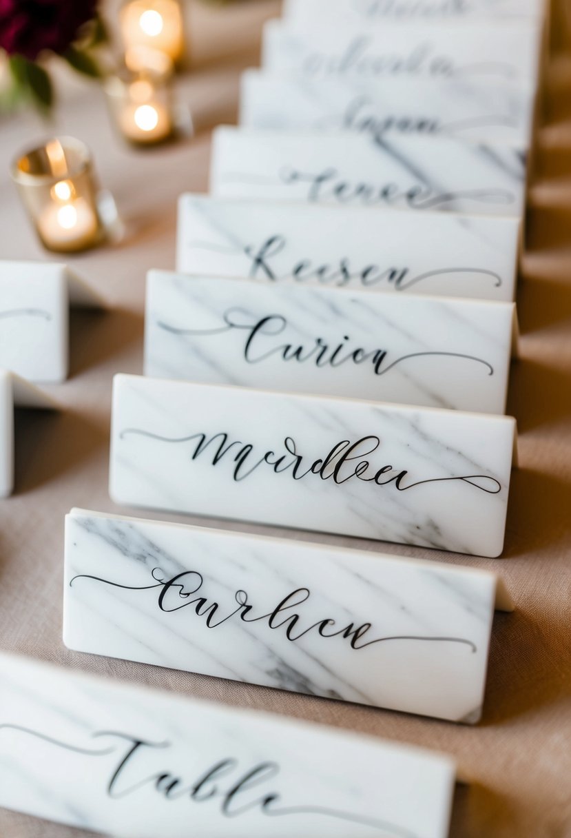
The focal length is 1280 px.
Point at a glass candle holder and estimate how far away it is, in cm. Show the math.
Location: (60, 194)
Endpoints: (45, 143), (78, 251)
Span in pixels = sqrt((78 - 45)**2 + (251 - 143)**2) = 113 px
Real span ~ 5.8 cm
Distance = focal length * real span / span in pixels = 1280 * 5.8 / 113 = 65.7 cm
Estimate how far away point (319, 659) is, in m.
0.485
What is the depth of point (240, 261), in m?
0.606
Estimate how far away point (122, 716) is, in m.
0.456
